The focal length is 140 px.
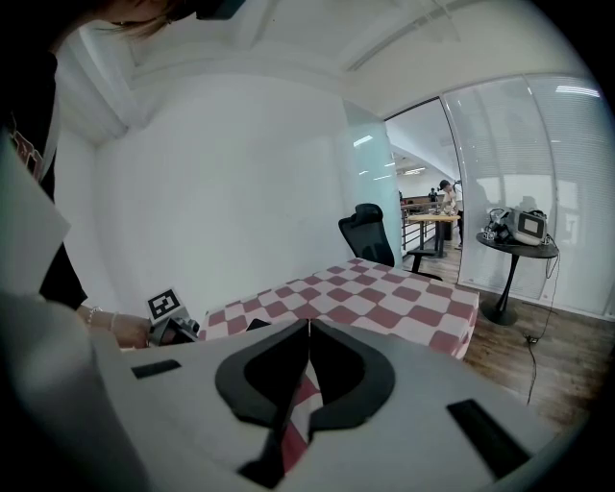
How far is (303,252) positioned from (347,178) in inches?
35.58

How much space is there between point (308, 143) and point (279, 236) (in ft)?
2.984

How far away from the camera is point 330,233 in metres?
1.420

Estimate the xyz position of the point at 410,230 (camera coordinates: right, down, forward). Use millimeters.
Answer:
(2319, -383, 2942)

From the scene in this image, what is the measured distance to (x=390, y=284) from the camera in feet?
1.598

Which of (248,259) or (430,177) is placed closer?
(248,259)

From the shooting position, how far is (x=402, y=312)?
1.120ft

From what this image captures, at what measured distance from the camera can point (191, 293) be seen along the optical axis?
0.906 meters

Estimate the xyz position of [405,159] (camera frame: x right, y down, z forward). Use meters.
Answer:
(2.702, -2.465, 3.334)

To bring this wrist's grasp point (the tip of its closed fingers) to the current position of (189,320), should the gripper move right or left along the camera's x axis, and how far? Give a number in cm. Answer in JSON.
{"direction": "left", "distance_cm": 22.7}

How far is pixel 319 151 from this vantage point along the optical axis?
1245 millimetres

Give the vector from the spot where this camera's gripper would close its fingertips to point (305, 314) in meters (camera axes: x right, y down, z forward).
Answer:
(-0.007, 0.153, 0.312)

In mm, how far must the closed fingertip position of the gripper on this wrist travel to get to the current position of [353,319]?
320

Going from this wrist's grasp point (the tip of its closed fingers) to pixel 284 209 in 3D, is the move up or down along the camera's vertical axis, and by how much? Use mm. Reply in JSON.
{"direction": "up", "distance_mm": 360}

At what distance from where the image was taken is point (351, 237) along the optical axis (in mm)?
1100

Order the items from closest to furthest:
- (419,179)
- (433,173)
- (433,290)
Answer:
(433,290) < (433,173) < (419,179)

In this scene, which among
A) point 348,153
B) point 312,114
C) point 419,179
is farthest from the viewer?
point 419,179

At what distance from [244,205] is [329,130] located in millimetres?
1140

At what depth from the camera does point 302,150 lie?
116.9 cm

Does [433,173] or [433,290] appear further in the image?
[433,173]

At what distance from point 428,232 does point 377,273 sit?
3.806 metres

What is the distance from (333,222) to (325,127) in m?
0.992

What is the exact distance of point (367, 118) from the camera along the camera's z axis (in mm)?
1422

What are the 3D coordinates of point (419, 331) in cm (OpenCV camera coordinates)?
(25.8, 19.8, 26.5)

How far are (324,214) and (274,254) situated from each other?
0.594 m

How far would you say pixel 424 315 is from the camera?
0.998ft

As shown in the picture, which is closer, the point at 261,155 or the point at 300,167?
the point at 261,155
